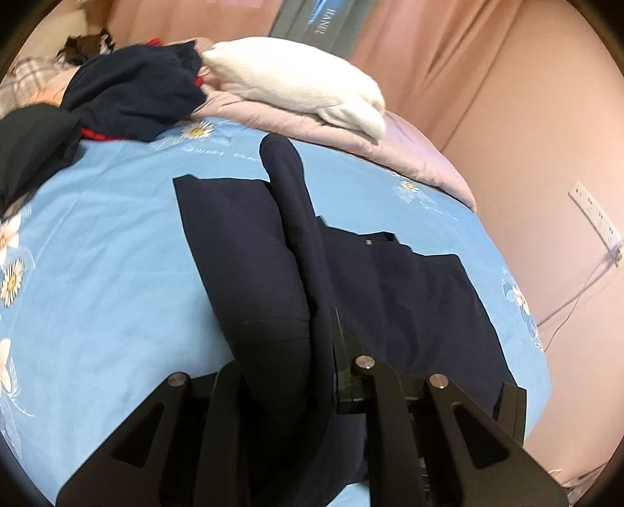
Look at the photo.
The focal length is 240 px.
Does the gap between the lens and the large dark navy garment at (390, 281) exceed 5.6in?
yes
Is the point at (332, 188) less than 9in out from the lens?
no
What distance separates the point at (222, 144) from the camera?
18.3in
What distance separates the point at (371, 100) from the camera?
22.9in
Let me know the depth of the point at (185, 360).
7.1in
